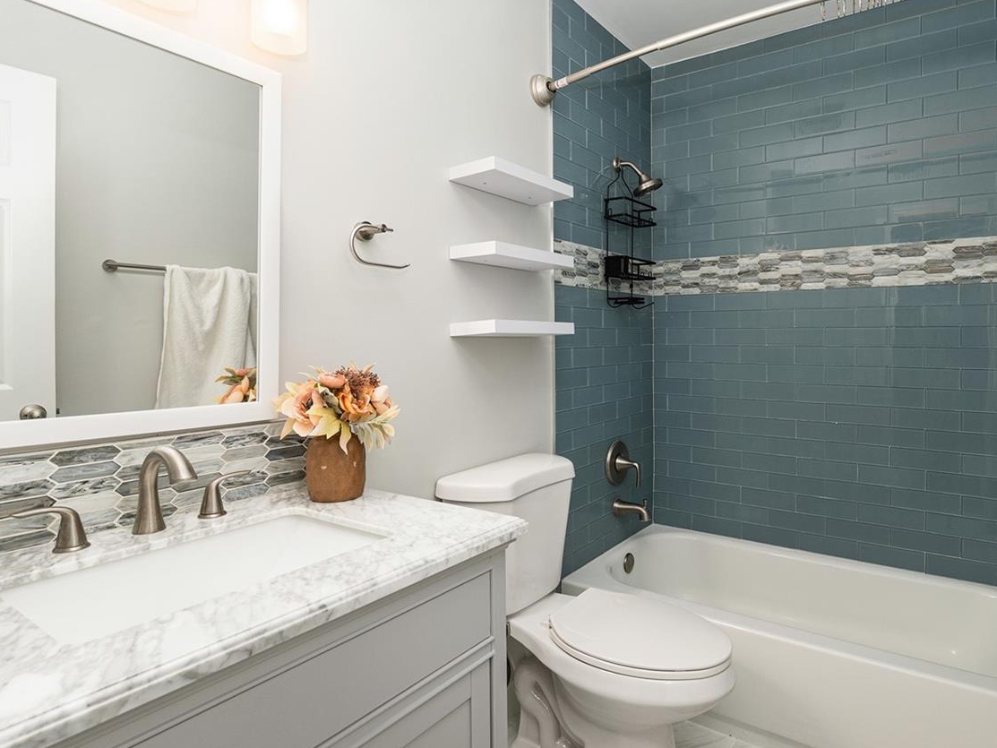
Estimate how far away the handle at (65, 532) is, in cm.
82.9
